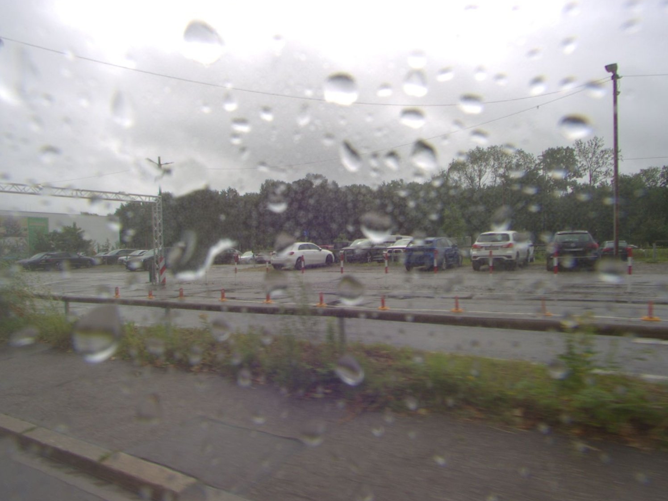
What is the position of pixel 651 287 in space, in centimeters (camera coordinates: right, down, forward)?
(810, 92, 1156)

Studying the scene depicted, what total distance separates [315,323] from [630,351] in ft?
12.8

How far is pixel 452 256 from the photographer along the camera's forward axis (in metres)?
20.9

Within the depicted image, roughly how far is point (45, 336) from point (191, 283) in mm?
10427

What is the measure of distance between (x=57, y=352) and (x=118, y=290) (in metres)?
7.73

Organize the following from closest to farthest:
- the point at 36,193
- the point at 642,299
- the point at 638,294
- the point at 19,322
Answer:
the point at 19,322 < the point at 642,299 < the point at 638,294 < the point at 36,193

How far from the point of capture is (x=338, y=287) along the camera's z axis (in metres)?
14.0

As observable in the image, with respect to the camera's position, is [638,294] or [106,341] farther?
[638,294]

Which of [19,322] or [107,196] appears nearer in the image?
[19,322]

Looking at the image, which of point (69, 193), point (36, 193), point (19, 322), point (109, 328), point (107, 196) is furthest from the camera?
point (107, 196)

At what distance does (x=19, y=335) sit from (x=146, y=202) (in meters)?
9.89

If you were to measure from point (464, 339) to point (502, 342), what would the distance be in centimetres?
50

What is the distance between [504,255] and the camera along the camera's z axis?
58.6ft

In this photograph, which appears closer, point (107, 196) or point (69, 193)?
point (69, 193)

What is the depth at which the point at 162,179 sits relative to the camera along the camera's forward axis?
114 ft

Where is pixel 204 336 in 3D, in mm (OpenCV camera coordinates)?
(-1869, 1197, 6238)

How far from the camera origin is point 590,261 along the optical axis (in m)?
16.3

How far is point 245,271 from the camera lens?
24290mm

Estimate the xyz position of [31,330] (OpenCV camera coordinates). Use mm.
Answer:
(-5484, 1395, 7681)

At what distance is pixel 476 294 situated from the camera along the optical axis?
11387 mm

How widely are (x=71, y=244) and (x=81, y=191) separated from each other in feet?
136

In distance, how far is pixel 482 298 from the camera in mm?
10892

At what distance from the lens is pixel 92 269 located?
112 feet
